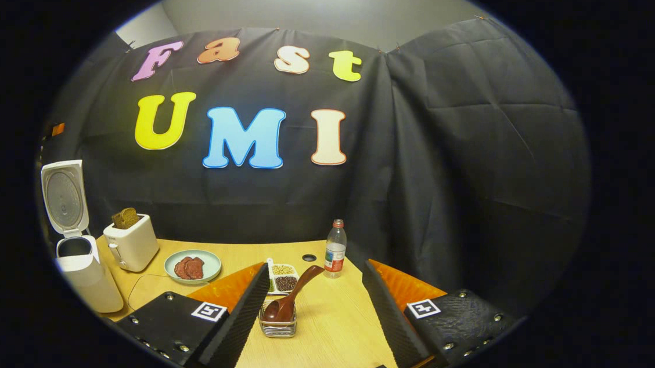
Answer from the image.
Seen from the camera, the spot at pixel (261, 145) lies at a depth of 75.2 centimetres.
Measured point to point, the spot at pixel (315, 185) and the spot at pixel (338, 327) are 66.9 centimetres apart.
The spot at pixel (315, 185) lies at roughly 86.0 centimetres from the camera.
